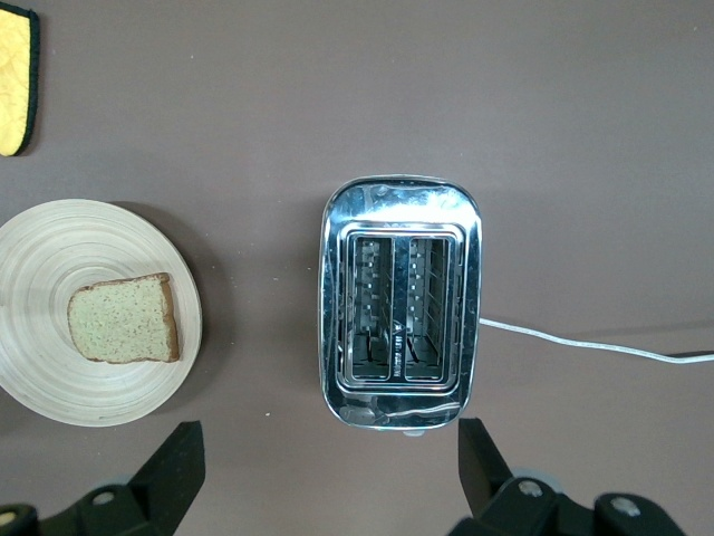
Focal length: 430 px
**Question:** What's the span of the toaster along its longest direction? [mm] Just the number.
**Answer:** 250

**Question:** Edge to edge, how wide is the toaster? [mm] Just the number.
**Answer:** 155

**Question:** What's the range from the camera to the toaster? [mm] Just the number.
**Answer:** 414

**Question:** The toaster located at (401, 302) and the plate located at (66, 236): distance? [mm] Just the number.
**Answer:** 457

